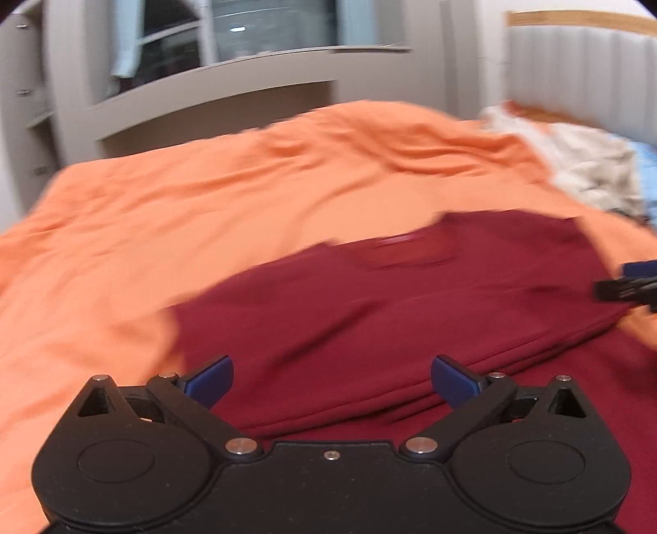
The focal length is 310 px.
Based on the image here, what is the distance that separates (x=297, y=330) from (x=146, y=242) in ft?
1.307

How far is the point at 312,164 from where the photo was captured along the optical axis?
26.33 inches

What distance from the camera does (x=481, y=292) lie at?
273 mm

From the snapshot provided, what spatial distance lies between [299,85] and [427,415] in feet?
5.523

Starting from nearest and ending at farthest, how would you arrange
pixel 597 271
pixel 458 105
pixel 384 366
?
pixel 384 366
pixel 597 271
pixel 458 105

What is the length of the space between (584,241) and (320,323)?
35.1cm

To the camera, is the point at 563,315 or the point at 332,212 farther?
the point at 332,212

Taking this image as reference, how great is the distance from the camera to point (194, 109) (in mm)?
1370

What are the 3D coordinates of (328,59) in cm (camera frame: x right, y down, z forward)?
(-2.3, -116.9, 129.8)

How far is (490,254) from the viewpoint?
13.48 inches

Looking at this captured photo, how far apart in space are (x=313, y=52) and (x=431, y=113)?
1010 millimetres

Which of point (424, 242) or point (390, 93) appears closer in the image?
point (424, 242)

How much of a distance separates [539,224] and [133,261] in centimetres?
61.5

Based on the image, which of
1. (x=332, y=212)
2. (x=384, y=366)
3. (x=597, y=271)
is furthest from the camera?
(x=332, y=212)

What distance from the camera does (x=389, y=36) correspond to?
1.464 m

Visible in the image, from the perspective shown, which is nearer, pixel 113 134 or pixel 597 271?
pixel 597 271

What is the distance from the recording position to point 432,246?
369mm

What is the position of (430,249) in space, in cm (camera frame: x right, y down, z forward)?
(11.9, -4.1, 36.2)

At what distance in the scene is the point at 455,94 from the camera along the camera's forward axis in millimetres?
1524

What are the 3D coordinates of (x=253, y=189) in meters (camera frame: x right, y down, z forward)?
(-0.166, -0.197, 0.611)

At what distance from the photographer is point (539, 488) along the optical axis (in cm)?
3.9

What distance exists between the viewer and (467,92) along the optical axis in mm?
1525

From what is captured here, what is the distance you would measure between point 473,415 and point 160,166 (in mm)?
979
